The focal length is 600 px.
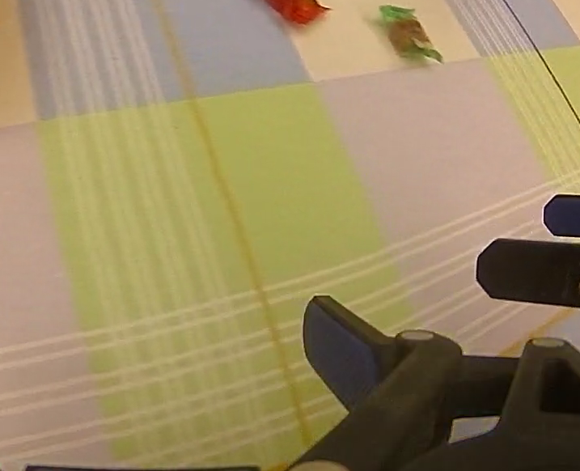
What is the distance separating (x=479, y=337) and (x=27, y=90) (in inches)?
10.06

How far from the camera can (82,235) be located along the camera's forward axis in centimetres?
24.0

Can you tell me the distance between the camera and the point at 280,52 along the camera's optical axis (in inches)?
12.82

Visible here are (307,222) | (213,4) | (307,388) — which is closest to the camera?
(307,388)

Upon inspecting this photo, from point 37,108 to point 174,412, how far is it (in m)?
0.149

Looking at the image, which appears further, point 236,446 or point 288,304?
point 288,304

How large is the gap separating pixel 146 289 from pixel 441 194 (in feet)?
0.563

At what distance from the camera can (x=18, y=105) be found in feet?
0.824

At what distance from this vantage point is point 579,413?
8.5cm

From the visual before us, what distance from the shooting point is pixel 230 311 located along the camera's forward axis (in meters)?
0.254

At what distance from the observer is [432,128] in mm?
347

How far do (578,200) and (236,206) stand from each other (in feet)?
0.527

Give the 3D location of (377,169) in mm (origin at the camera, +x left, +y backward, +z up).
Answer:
(-47, -317, 34)

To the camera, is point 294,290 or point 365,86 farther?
point 365,86

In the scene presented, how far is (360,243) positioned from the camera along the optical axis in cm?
29.4

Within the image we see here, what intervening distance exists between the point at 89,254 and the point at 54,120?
6.7 centimetres

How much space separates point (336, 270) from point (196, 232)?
0.069m

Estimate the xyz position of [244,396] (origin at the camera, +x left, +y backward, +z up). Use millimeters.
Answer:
(16, -242, -66)

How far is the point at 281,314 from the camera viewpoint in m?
0.262

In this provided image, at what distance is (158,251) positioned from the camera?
0.824 ft

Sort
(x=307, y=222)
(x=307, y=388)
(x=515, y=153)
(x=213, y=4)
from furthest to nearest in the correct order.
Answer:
(x=515, y=153)
(x=213, y=4)
(x=307, y=222)
(x=307, y=388)

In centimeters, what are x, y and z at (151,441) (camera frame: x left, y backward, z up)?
(5.0, -21.9, -8.0)
